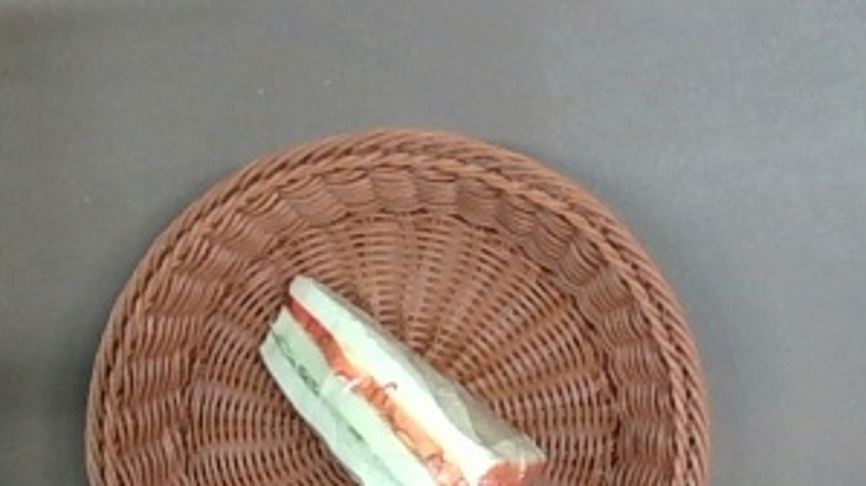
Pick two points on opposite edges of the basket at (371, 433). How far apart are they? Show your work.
Physical size ≈ 29.1 cm
Endpoints: (88, 433), (708, 433)
Apparent size = 708 - 88 = 620 px
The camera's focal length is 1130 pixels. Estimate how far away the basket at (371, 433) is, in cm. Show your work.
Distance from the camera = focal length · physical size / apparent size = 1130 · 29.1 / 620 = 53.0 cm
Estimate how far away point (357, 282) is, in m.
0.56
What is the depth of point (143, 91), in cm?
55.8
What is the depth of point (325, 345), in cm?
51.0
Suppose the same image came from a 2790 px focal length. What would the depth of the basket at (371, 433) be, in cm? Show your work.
Distance from the camera = focal length · physical size / apparent size = 2790 · 29.1 / 620 = 130.9 cm
